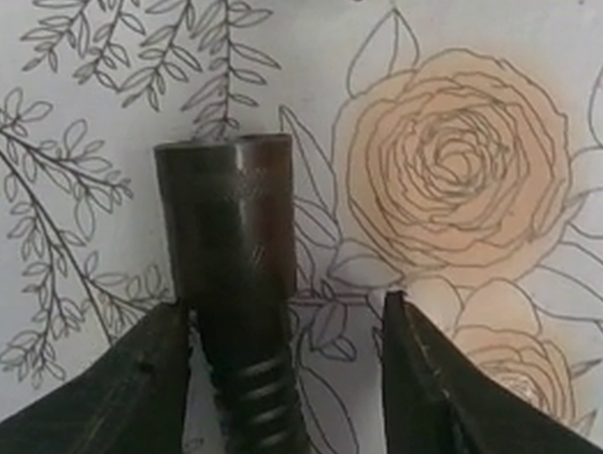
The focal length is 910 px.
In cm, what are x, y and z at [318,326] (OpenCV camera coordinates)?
(0.3, 1.7, 15.7)

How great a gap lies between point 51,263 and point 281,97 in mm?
49

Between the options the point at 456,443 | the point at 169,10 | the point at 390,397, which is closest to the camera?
the point at 456,443

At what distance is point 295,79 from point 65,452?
0.084 m

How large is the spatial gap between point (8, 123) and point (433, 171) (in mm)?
73

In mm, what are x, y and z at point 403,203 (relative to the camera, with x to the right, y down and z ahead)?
(17, -4, 154)

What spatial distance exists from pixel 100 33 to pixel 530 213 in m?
0.079

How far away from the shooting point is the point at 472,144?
0.153 m

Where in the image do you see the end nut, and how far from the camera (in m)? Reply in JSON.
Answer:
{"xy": [224, 208], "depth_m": 0.140}

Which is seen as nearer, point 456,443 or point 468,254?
point 456,443

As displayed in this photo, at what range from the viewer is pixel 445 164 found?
15.4 cm

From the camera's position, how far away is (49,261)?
0.512 feet

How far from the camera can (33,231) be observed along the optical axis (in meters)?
0.156

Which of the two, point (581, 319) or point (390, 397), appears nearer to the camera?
point (390, 397)

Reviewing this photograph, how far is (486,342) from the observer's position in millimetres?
157

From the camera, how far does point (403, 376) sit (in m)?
0.116

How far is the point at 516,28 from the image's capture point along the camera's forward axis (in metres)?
0.151

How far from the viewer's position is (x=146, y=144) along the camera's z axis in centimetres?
15.4
